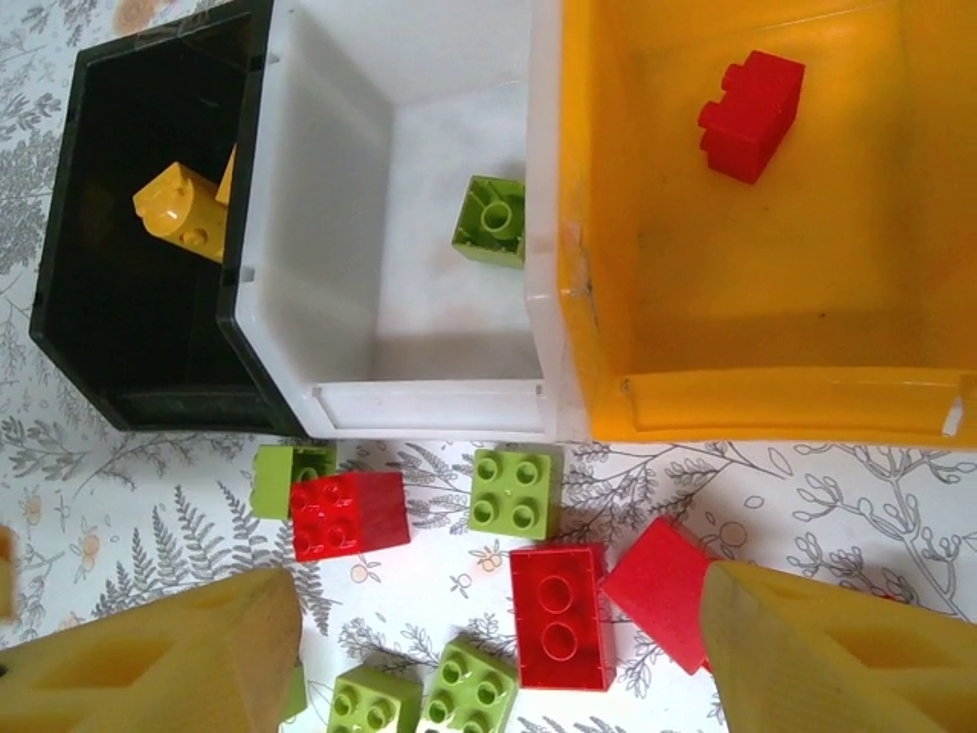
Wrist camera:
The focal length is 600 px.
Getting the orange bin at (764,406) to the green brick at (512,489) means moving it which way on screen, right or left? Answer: Left.
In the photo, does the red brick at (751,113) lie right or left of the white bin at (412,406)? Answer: Right.
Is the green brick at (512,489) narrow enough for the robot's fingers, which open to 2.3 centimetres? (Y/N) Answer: N.
